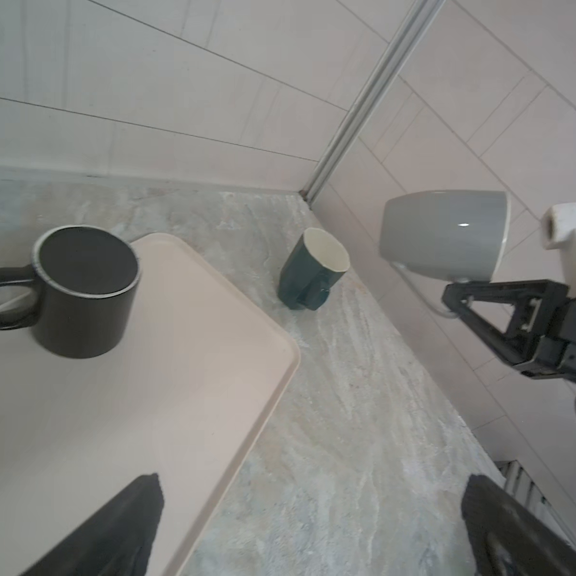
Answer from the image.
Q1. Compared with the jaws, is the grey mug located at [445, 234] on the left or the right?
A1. Right.

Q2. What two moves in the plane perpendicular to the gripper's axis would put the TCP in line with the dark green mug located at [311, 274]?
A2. 4 mm to the right and 83 mm down.

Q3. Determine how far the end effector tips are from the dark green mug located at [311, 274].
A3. 389 mm.

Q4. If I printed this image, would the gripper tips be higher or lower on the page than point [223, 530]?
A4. Higher.

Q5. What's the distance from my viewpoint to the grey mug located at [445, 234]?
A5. 277 mm.

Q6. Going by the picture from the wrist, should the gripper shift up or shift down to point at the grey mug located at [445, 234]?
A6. Up.

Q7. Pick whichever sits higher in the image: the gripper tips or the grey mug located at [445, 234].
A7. The grey mug located at [445, 234].

